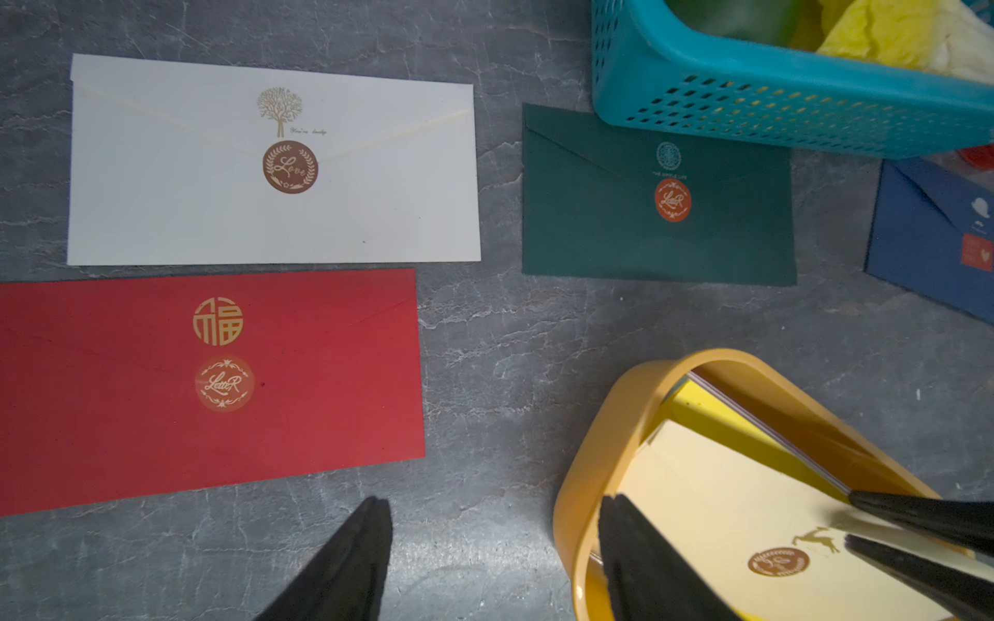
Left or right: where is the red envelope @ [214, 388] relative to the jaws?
left
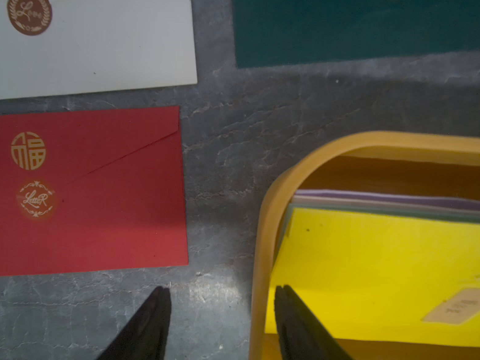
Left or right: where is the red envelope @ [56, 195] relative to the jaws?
left
